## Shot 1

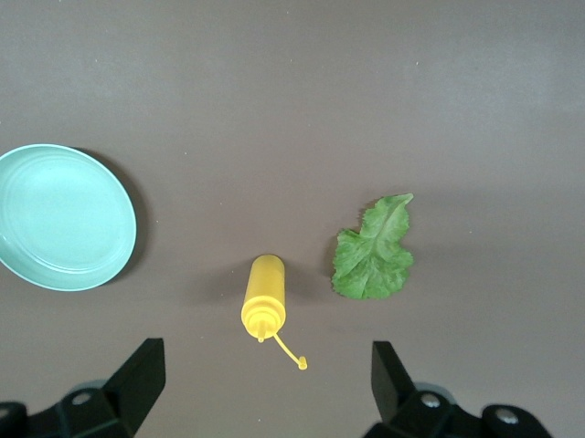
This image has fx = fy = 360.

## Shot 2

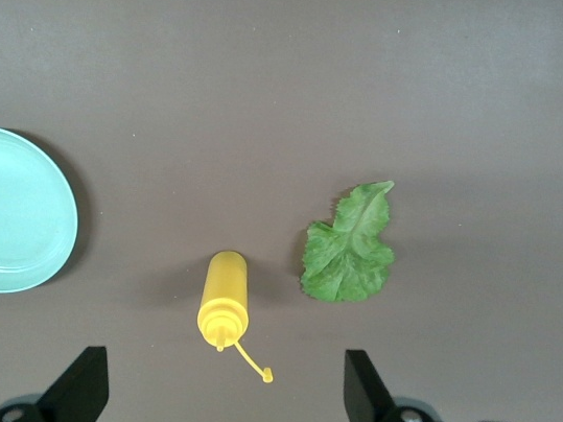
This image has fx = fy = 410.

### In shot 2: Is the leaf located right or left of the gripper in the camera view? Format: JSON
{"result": "right"}

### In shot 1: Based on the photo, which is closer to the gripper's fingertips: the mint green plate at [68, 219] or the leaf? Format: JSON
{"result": "leaf"}

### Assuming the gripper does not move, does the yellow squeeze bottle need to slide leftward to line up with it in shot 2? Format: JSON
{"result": false}

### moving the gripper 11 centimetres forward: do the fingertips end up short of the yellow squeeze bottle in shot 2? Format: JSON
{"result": true}

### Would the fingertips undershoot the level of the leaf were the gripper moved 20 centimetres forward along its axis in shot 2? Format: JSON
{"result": true}

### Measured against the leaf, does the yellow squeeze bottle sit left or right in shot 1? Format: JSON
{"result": "left"}

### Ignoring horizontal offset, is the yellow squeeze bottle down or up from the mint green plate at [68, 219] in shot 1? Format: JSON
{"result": "down"}

